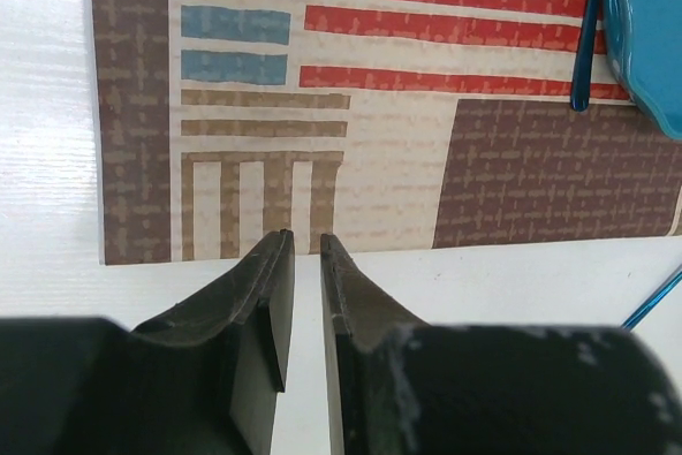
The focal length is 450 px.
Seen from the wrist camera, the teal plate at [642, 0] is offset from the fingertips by 16.7 cm to the right.
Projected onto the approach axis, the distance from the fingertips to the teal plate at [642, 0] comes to 13.8 cm.
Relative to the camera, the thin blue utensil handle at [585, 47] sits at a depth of 24.0 cm.
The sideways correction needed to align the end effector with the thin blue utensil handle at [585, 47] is 14.6 cm to the right.
